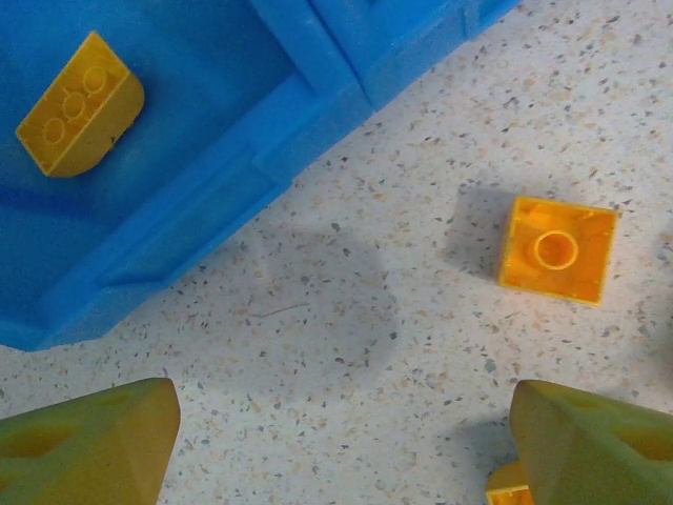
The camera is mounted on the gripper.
Suppose someone pokes the orange-yellow square brick @ column 557, row 244 so it slides left in the picture; does it go toward the centre or away from the centre of the frame? -> Toward the centre
Is the orange-yellow square brick @ column 557, row 244 closer to the image's right edge than to its left edge? -> Yes
